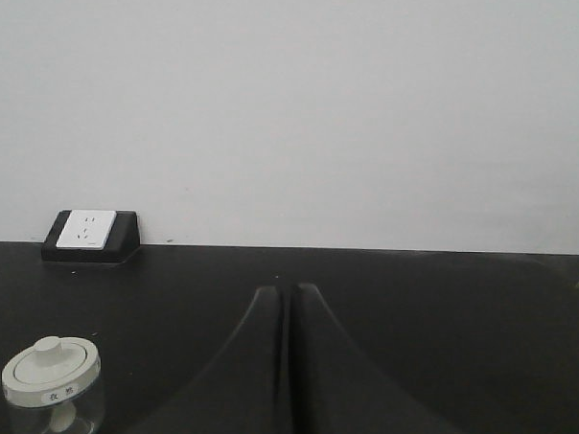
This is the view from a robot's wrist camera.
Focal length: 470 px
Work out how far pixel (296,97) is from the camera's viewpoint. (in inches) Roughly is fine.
32

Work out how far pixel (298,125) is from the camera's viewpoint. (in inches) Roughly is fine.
32

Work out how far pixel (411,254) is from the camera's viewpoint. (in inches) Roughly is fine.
34

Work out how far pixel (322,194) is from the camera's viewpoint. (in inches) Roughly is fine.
34

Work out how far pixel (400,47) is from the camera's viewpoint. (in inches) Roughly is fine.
30

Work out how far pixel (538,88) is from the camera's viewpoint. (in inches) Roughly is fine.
31

